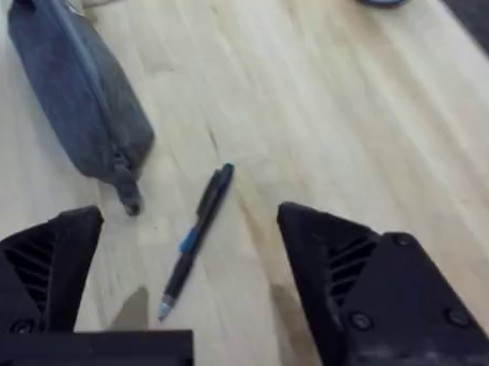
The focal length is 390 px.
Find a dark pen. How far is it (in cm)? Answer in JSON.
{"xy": [200, 237], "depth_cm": 32.6}
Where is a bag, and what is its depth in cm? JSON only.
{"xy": [81, 96], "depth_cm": 31.1}
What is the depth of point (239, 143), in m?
0.372
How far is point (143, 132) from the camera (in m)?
0.348
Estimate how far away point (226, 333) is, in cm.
29.8
